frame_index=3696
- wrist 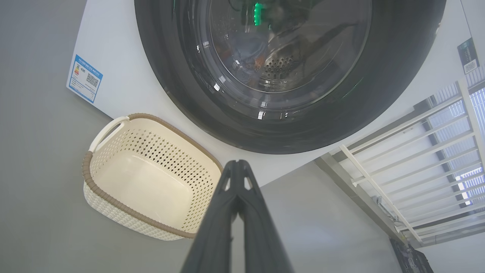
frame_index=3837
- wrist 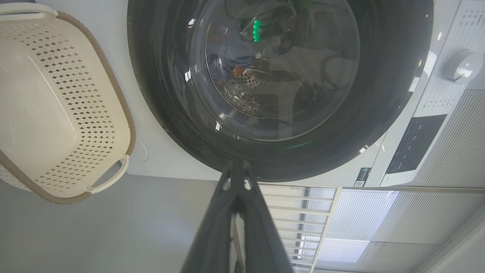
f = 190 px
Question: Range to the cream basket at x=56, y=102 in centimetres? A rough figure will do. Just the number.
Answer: 39

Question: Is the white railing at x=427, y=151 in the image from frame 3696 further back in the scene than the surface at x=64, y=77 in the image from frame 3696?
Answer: yes

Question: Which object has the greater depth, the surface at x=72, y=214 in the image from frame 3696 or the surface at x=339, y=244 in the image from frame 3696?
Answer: surface at x=339, y=244 in the image from frame 3696

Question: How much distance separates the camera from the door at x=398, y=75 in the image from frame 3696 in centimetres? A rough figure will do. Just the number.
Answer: 30

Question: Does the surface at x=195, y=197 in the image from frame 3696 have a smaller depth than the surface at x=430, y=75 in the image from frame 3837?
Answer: no

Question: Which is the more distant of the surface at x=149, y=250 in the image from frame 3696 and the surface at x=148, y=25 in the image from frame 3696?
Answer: surface at x=149, y=250 in the image from frame 3696

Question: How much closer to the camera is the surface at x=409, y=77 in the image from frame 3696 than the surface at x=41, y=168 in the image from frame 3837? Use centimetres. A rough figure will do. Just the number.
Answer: 6

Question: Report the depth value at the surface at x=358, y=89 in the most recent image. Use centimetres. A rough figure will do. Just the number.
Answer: 31

